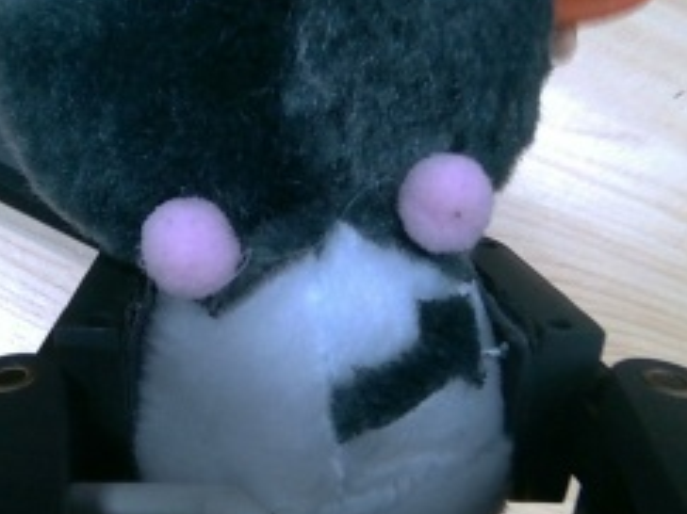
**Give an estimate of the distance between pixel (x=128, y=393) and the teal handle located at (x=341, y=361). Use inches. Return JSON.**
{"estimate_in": null}

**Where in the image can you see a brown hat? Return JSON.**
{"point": null}

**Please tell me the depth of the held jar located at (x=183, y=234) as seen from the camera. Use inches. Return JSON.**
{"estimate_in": null}

